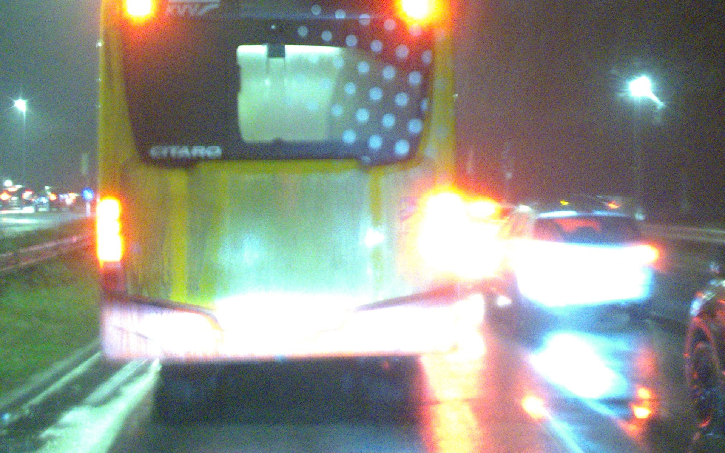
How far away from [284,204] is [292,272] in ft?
1.50

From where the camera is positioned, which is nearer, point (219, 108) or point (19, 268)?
point (219, 108)

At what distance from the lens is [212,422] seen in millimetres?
9009

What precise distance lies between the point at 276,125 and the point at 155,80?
2.85ft

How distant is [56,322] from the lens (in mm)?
14875

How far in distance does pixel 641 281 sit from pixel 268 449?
8159 millimetres

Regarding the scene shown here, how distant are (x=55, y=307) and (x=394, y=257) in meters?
8.31

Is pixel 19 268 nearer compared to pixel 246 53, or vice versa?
pixel 246 53

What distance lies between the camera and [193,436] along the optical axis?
8.48m

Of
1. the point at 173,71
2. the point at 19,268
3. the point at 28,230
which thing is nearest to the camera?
the point at 173,71

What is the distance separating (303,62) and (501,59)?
4367cm

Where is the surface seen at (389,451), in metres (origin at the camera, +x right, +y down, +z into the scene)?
(0.19, 1.48, 8.38)

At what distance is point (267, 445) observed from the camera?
327 inches

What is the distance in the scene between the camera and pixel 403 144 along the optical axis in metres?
8.81

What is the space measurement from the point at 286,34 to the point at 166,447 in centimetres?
284

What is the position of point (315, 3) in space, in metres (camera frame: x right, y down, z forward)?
(-0.31, -1.47, 8.76)

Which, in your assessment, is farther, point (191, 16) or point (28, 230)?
point (28, 230)

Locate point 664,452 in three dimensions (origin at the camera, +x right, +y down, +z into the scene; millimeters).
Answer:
(1864, 1401, 7921)

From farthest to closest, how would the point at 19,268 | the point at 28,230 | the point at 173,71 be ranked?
the point at 28,230 → the point at 19,268 → the point at 173,71

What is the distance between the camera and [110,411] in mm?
9328

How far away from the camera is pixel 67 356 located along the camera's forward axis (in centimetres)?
1196

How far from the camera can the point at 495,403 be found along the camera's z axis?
984cm

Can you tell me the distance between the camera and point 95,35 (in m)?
8.62
